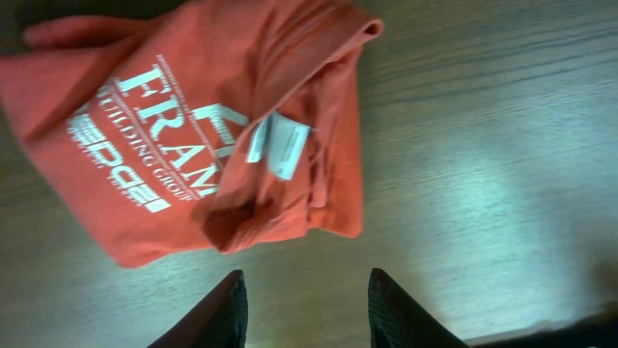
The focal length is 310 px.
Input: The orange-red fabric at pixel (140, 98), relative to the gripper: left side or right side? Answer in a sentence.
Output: To grasp the orange-red fabric, the jaws have to slide left.
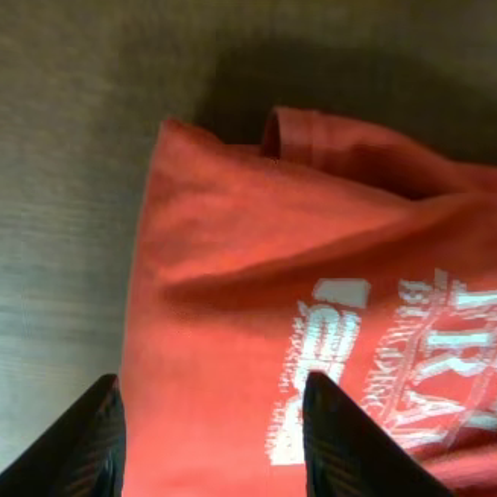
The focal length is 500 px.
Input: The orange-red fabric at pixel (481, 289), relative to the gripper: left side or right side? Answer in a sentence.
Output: To grasp the orange-red fabric, the jaws have to slide right.
